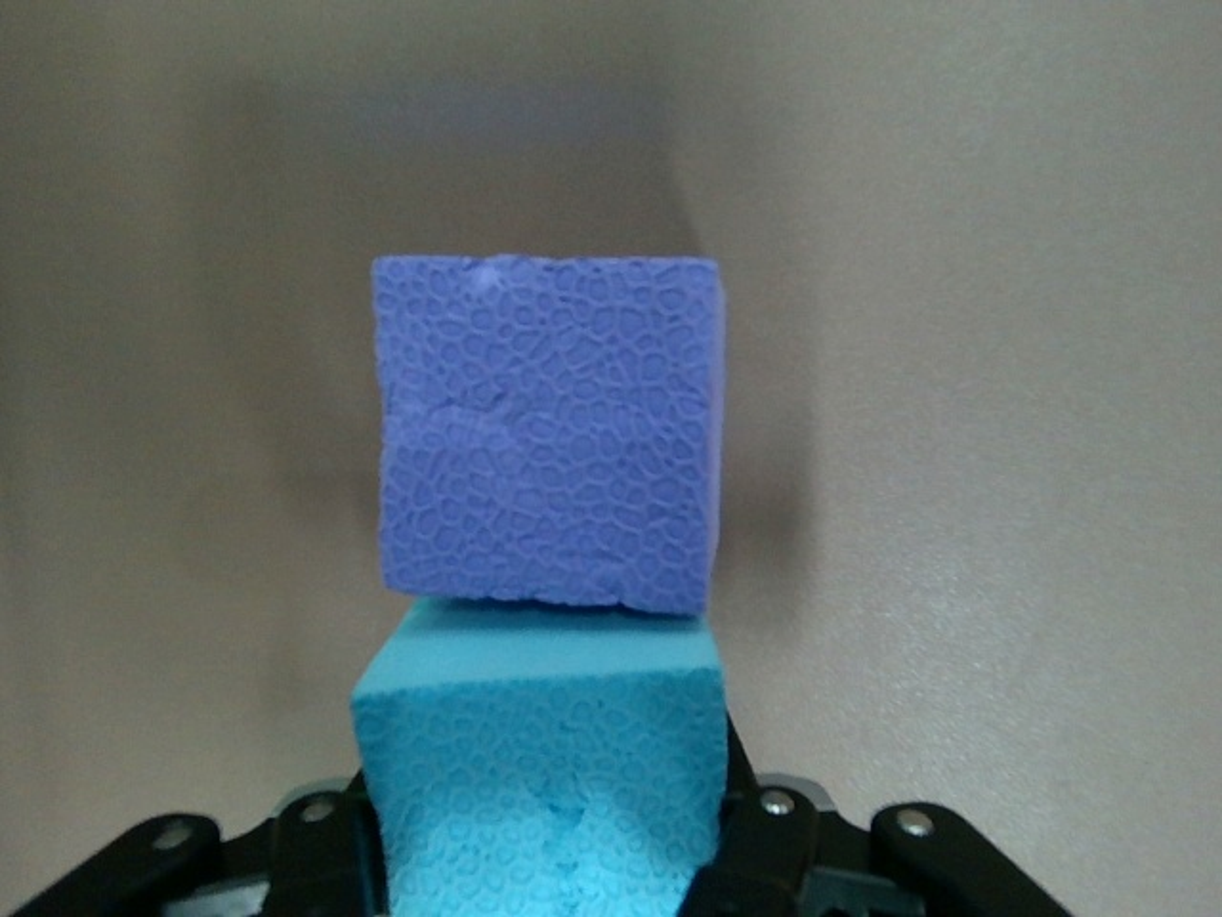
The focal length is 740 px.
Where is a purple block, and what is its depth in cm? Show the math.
Pixel: (550, 440)
Endpoints: (544, 601), (548, 259)
Size in pixels = sqrt((548 - 544)^2 + (601 - 259)^2) = 342 px
Physical size ≈ 5.4 cm
Distance = focal length * physical size / size in pixels = 740 * 5.4 / 342 = 11.7 cm
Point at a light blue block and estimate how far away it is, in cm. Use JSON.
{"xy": [545, 767], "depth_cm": 11.9}
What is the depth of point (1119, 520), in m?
0.16
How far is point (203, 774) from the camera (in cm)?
21.1
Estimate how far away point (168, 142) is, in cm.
19.2
